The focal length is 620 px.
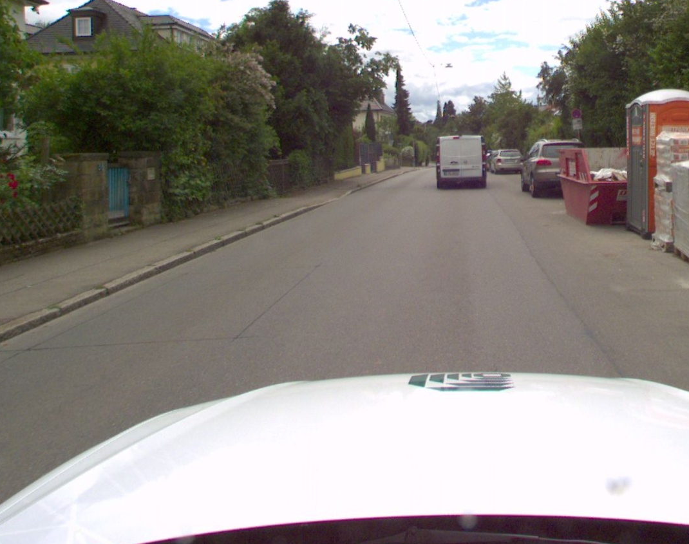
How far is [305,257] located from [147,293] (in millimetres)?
2281

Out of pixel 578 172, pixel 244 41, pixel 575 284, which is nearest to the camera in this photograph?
pixel 575 284

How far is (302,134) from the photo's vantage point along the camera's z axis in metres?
23.3

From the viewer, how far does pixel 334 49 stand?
24.5 metres

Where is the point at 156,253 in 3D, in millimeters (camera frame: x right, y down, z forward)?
(-2627, -335, 9792)

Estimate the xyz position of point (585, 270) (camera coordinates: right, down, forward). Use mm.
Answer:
(2860, 8, 7202)

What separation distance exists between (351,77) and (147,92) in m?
16.6

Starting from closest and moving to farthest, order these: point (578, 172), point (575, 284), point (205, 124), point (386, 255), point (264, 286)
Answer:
point (575, 284)
point (264, 286)
point (386, 255)
point (578, 172)
point (205, 124)

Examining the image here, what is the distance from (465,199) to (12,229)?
1144cm

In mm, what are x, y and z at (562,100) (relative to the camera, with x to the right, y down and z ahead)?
(11176, -8452, 29826)

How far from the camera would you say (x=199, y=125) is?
1392cm

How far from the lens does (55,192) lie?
1064 centimetres

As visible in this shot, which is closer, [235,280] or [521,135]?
[235,280]

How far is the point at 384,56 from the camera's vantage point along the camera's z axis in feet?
86.8

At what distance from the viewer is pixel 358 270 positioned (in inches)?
312

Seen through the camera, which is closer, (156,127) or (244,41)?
(156,127)

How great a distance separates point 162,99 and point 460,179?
11.8 m

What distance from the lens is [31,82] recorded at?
10265 millimetres

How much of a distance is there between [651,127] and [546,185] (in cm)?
791

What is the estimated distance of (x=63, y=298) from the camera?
726cm

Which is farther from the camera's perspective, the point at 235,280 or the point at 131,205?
the point at 131,205

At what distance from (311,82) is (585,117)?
1176cm

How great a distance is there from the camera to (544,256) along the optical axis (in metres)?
8.18
